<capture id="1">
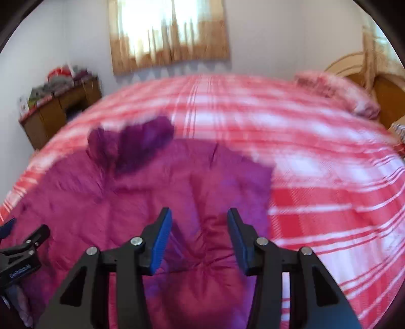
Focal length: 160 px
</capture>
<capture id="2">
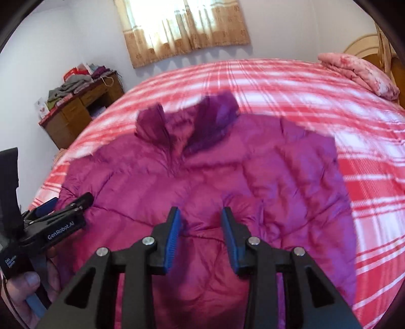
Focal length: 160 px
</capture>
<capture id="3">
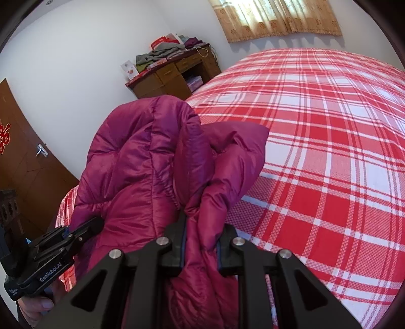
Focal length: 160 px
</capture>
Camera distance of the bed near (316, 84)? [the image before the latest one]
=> 36.1 centimetres.
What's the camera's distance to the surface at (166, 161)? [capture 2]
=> 21.6 centimetres.
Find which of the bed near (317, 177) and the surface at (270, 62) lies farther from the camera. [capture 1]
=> The surface at (270, 62).
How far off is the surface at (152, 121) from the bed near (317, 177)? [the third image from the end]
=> 26.4 centimetres.
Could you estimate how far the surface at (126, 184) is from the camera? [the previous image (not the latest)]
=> 18.3 centimetres.
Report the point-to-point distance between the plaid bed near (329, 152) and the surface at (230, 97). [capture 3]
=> 29.2 centimetres.
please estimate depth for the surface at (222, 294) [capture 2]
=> 7.8 centimetres.
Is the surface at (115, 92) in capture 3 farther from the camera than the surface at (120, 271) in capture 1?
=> Yep.
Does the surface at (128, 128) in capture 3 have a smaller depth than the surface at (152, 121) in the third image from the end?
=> Yep.
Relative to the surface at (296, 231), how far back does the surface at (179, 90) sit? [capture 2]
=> 39.4 centimetres.
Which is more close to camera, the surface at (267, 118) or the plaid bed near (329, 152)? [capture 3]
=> The plaid bed near (329, 152).
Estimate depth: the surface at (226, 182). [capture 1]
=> 16.3 centimetres.
